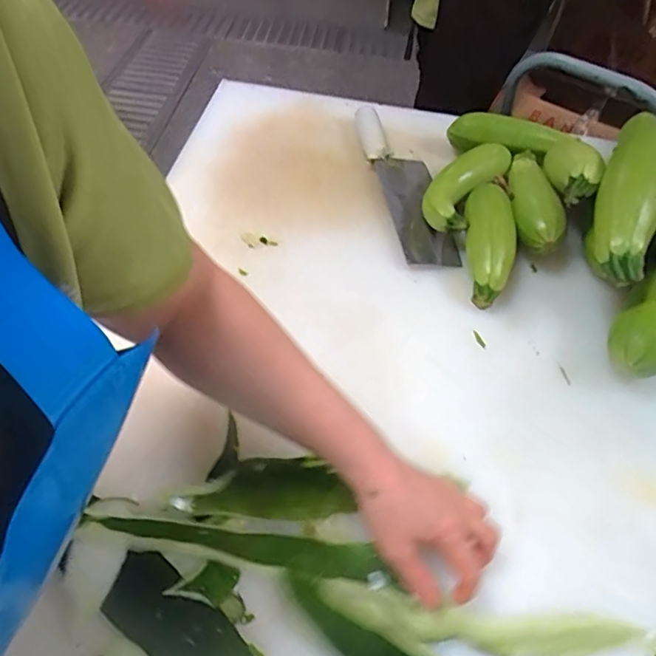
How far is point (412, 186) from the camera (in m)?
0.717
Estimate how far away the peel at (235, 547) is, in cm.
42.8
